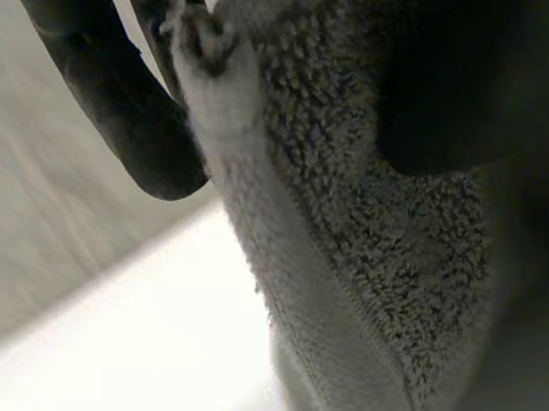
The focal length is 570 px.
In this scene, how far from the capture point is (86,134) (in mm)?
620

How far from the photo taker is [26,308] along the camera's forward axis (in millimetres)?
595

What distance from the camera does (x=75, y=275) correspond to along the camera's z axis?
2.026 feet

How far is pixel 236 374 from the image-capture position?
0.341m

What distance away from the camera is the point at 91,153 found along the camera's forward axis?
0.622 meters

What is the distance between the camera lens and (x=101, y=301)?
1.835ft

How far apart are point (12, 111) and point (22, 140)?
0.029 meters

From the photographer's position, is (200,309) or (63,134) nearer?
(200,309)

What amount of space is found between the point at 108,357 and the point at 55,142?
262mm

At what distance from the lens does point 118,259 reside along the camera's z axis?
0.639m

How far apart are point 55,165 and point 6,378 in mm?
216

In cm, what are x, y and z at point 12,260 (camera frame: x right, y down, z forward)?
(-25.9, 5.5, 58.8)

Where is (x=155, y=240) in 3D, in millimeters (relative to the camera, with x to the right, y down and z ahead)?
(-132, 39, 653)

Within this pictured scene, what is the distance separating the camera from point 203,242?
1.888 feet

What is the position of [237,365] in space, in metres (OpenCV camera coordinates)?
(-0.021, 0.097, 0.348)

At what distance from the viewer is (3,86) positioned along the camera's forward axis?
58.0 centimetres

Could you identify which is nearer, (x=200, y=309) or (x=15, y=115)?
(x=200, y=309)

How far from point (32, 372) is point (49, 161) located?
0.222 m

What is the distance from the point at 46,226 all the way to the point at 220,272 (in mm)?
227

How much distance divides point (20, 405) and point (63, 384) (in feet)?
0.110
